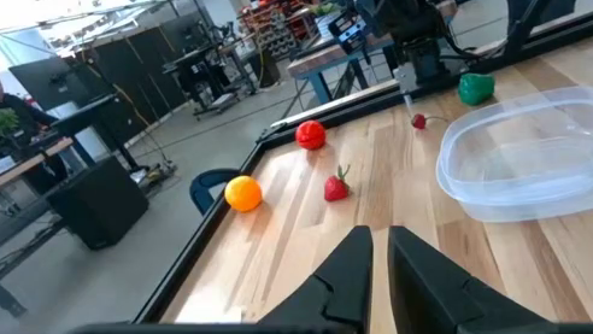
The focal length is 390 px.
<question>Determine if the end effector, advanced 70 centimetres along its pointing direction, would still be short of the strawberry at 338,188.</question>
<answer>No.</answer>
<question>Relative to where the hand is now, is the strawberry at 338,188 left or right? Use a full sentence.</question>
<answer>The lateral correction needed for the strawberry at 338,188 is to the left.</answer>
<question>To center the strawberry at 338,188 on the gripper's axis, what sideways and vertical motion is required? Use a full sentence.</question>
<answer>In the gripper frame, pointing the fingers straight at the strawberry at 338,188 calls for a shift of 2.6 centimetres to the left and 12.6 centimetres down.</answer>
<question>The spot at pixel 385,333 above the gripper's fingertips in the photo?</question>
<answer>No.</answer>
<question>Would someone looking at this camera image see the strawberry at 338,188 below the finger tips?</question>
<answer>No.</answer>
